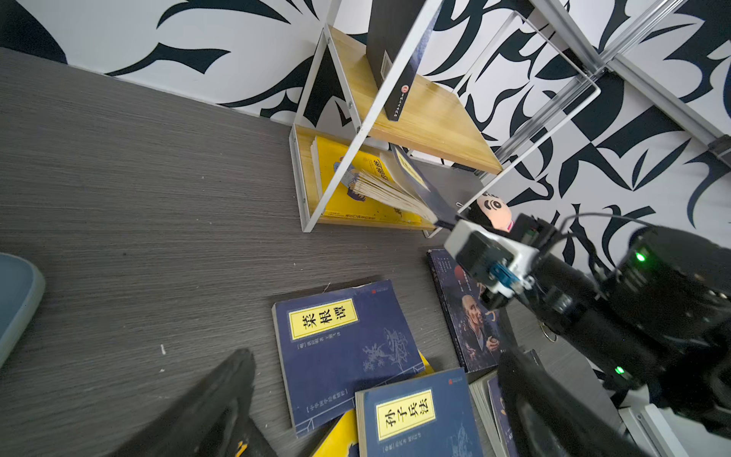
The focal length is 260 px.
Which of the two, the surface at column 243, row 161 or the surface at column 465, row 31, is further from the camera?
a: the surface at column 465, row 31 b: the surface at column 243, row 161
a
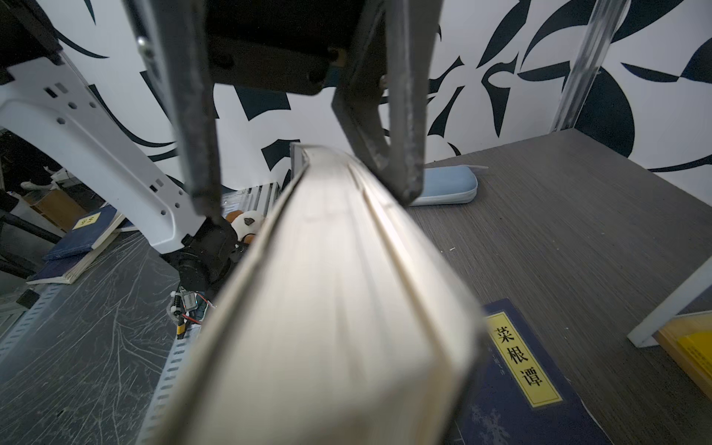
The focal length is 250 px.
Which of the two, the surface at column 608, row 30 or the surface at column 255, row 56, is further from the camera?
a: the surface at column 608, row 30 b: the surface at column 255, row 56
a
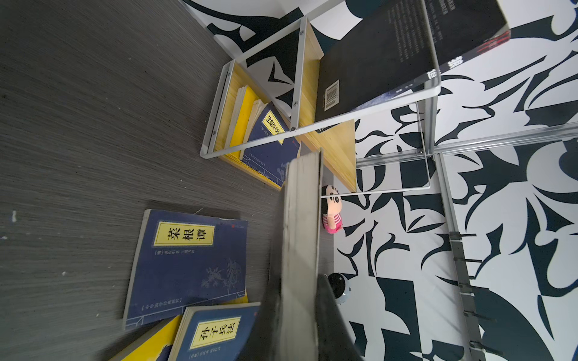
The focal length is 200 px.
Which of the two, the surface at column 237, row 65 or the surface at column 535, row 238, is further from the camera?
a: the surface at column 237, row 65 b: the surface at column 535, row 238
b
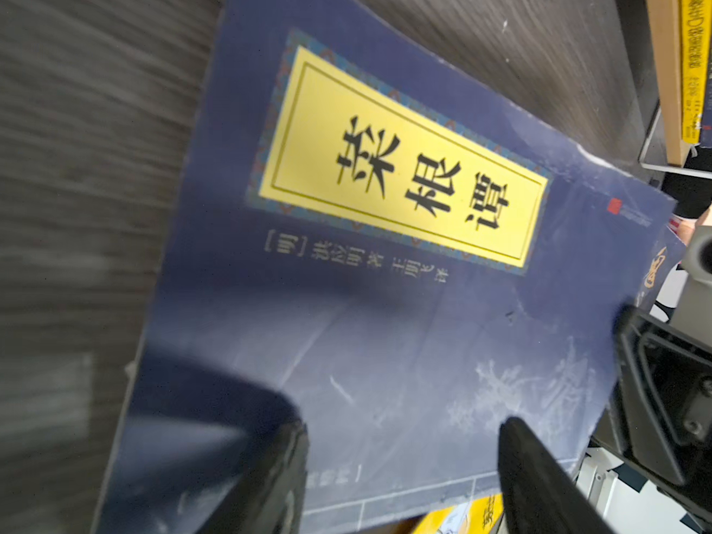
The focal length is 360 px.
Which of the two, the surface at column 196, row 262 or the surface at column 430, row 20, is further from the camera?
a: the surface at column 196, row 262 b: the surface at column 430, row 20
b
